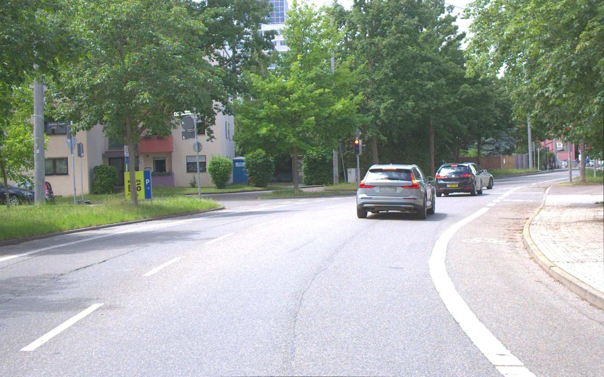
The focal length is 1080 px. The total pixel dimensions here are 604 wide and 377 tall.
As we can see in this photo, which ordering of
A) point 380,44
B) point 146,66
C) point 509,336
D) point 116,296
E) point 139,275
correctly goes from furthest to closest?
point 380,44 → point 146,66 → point 139,275 → point 116,296 → point 509,336

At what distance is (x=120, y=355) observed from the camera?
8.74 m

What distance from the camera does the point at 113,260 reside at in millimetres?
17914

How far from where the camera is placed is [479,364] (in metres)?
8.52

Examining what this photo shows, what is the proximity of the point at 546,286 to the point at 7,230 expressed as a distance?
47.7ft

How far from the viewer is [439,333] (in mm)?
10069

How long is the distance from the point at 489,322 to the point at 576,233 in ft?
44.2

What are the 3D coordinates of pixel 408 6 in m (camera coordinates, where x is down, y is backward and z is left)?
(-11.71, -71.25, -7.14)

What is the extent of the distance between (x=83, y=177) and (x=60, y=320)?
62.9 metres

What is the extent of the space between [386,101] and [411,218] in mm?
40227

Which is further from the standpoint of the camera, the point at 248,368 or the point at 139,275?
the point at 139,275

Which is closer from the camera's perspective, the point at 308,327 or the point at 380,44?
the point at 308,327

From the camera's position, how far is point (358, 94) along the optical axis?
69.8 meters

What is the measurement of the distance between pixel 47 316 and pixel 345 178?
61.5m

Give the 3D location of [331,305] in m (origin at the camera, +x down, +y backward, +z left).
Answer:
(1.33, -11.98, -0.35)

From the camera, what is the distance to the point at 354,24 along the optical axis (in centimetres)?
7633

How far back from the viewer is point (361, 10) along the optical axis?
75.4 m

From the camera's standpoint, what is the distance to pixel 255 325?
33.9ft

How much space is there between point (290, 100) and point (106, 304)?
46.9 metres

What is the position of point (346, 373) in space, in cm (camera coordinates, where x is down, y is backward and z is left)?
(141, -806, -35)

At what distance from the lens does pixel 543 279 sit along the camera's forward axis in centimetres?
1535

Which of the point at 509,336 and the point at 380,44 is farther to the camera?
the point at 380,44

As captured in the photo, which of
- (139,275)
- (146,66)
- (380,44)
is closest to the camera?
(139,275)
